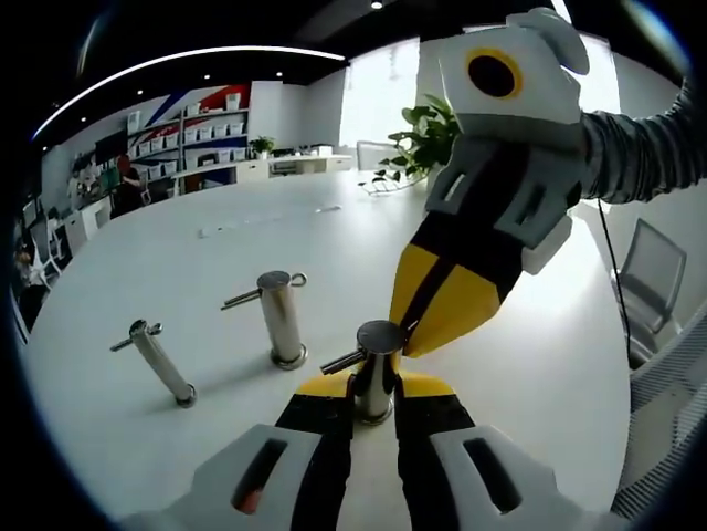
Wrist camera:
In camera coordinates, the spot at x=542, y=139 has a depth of 3 inches.
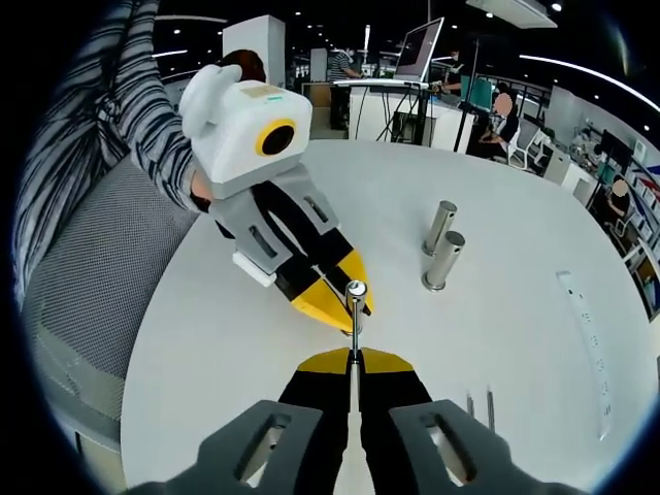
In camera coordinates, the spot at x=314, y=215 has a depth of 6 inches.
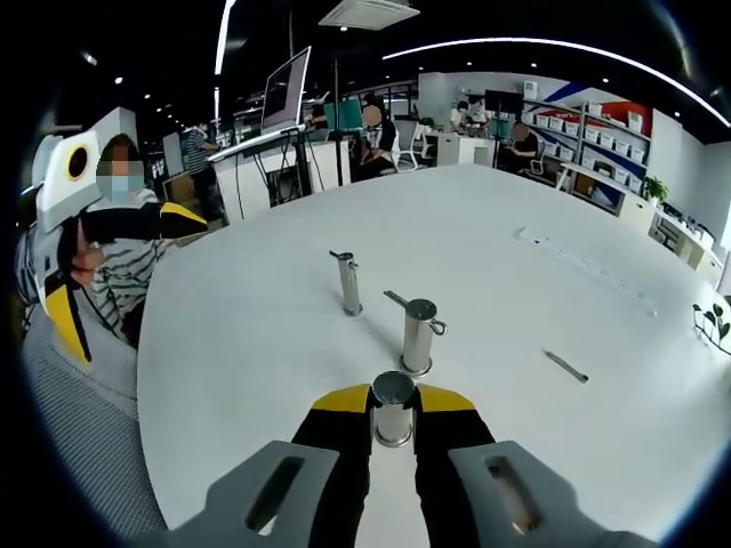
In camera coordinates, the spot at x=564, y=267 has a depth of 11 inches.
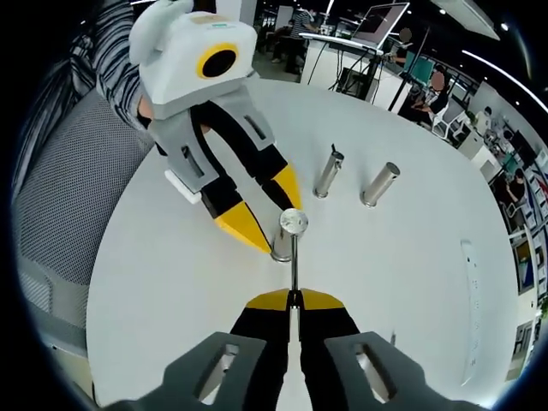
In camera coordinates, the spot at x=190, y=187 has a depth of 4 inches.
